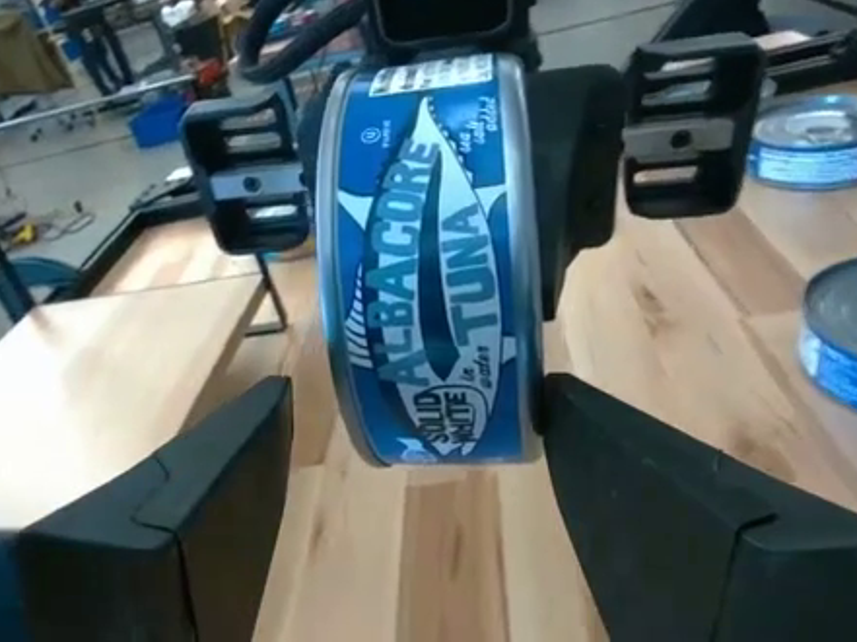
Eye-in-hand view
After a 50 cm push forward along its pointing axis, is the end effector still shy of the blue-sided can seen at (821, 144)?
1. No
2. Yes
1. No
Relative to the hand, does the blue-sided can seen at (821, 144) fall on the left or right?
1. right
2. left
1. right
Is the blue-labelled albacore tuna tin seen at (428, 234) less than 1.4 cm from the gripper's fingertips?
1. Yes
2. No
2. No
